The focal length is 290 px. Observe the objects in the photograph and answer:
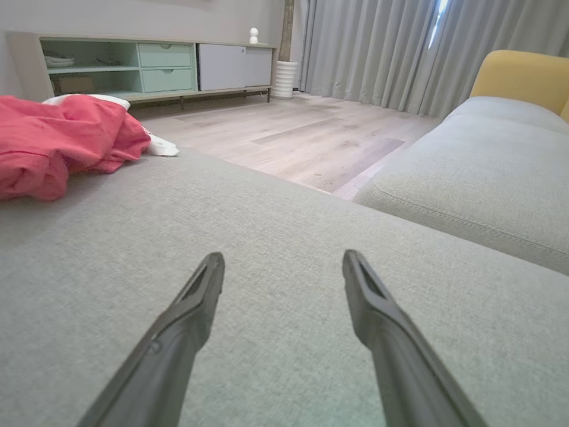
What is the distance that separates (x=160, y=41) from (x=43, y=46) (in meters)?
0.654

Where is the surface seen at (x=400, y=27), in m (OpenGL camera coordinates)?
(1.198, 1.911, -3.129)

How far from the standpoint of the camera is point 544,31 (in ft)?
8.302

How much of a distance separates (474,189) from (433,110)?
3.175 m

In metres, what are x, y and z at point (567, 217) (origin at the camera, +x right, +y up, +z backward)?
(0.427, -0.005, -0.432)

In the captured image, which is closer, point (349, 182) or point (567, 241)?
point (567, 241)

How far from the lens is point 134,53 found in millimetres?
1842

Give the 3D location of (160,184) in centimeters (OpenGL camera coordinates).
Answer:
(-14.7, 3.4, -34.6)

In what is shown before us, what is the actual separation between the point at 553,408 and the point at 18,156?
40.3 cm

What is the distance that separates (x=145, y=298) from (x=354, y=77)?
3844mm

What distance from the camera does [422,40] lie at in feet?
10.048

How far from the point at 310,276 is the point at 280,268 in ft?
0.081

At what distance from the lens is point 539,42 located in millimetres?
2575

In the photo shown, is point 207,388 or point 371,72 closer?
point 207,388

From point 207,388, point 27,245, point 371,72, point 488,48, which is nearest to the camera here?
point 207,388

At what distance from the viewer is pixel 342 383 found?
148 millimetres

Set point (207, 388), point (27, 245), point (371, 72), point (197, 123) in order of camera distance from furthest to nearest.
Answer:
point (371, 72) > point (197, 123) > point (27, 245) > point (207, 388)

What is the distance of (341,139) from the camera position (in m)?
2.092

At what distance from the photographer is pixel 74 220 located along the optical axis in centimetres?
26.5

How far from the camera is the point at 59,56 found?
1.721 metres

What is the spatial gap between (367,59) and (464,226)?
349.7cm

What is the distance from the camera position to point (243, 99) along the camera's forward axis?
308.4 centimetres

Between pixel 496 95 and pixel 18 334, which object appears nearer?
pixel 18 334
